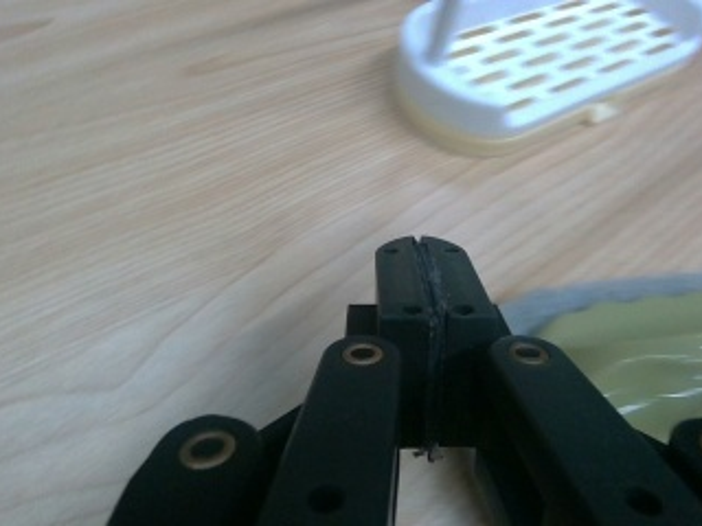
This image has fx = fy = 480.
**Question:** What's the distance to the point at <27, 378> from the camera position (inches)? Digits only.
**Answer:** 5.2

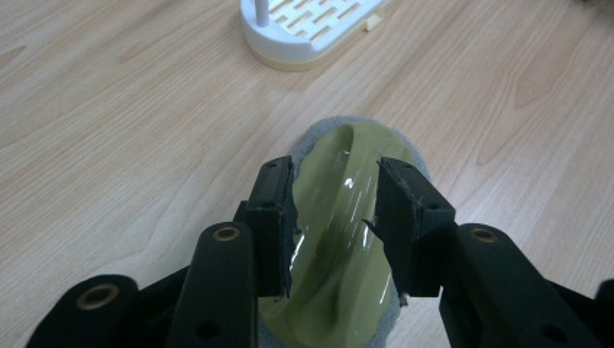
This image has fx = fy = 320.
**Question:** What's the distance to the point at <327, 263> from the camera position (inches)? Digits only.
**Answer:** 5.1

